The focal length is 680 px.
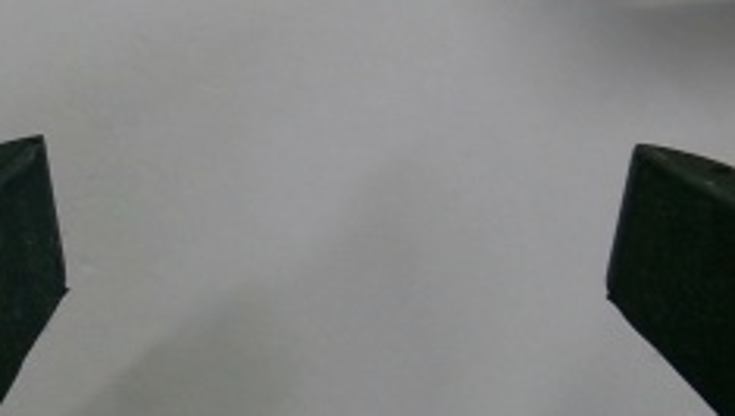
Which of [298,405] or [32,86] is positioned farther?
[32,86]

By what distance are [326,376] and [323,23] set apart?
0.344 feet

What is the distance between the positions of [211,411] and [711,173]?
99mm

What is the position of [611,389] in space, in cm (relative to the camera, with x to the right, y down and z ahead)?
(5.5, 4.2, 16.4)

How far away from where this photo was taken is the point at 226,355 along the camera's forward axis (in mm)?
143

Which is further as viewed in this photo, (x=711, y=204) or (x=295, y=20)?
(x=295, y=20)

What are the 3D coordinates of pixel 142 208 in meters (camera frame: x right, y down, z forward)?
(-0.053, 0.000, 0.155)

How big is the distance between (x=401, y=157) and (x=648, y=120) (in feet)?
0.269

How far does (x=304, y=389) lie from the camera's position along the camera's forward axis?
0.474 feet

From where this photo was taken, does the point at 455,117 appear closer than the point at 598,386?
No

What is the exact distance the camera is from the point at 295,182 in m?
0.169

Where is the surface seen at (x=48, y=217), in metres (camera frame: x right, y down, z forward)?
(-0.048, 0.001, 0.096)

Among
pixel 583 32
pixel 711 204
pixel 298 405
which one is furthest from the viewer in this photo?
pixel 583 32

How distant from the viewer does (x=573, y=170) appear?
195mm

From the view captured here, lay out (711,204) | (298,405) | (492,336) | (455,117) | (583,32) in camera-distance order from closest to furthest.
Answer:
(711,204), (298,405), (492,336), (455,117), (583,32)

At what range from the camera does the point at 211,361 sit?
142 millimetres

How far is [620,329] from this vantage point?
6.81 inches

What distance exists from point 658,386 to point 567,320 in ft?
0.081

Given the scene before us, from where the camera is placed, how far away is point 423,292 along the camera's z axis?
0.164 m

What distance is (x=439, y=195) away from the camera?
179 mm

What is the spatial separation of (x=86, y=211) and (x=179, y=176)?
24 mm

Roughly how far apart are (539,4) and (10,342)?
19.4 centimetres

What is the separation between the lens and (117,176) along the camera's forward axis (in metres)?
0.157
